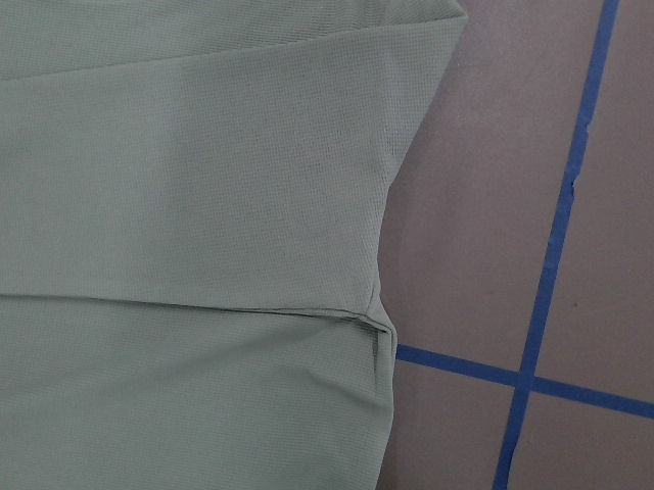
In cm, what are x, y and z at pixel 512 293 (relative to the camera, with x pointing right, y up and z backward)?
(12.2, -3.3, -31.3)

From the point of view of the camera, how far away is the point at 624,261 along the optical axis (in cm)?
31.2

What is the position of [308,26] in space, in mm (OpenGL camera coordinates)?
(-14, 149, -323)

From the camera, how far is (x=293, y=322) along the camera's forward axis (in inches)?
12.31

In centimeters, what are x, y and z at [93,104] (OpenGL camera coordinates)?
(-16.0, 9.5, -32.2)

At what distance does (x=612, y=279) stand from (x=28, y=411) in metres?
0.397

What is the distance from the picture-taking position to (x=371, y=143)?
31.9cm

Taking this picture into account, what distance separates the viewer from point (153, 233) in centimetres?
31.7

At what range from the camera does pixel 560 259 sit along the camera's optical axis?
12.32 inches

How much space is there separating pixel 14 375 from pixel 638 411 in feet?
1.355

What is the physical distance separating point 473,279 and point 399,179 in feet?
0.273

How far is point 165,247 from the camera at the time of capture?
31.7 centimetres

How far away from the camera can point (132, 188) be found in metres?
0.319

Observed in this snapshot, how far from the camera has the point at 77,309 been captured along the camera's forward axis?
315 mm

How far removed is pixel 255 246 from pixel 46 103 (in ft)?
0.574

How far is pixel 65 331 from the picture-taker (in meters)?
0.315

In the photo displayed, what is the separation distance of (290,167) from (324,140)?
3.0 cm

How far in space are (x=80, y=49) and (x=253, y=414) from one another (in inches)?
10.90
